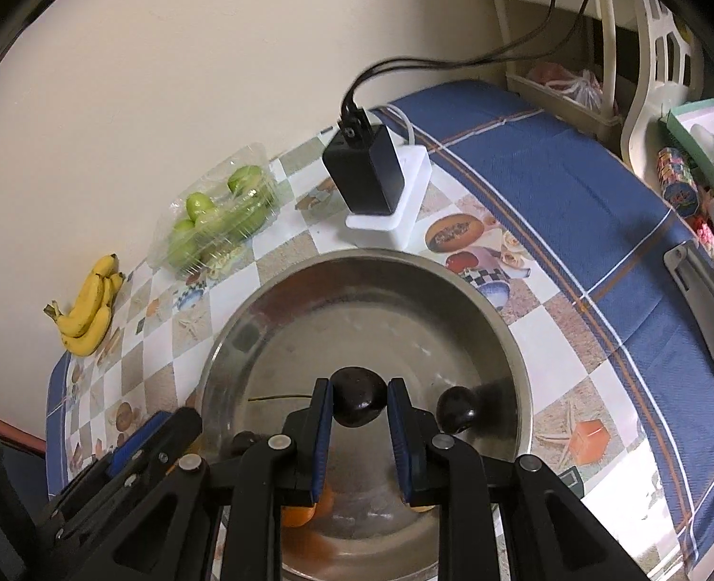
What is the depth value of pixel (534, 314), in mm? around 177 mm
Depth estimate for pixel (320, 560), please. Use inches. around 4.9 in
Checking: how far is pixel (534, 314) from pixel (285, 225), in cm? around 25.6 cm
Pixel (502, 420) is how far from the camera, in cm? around 13.9 cm
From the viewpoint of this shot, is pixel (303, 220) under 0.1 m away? no
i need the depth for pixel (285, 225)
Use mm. around 309 mm
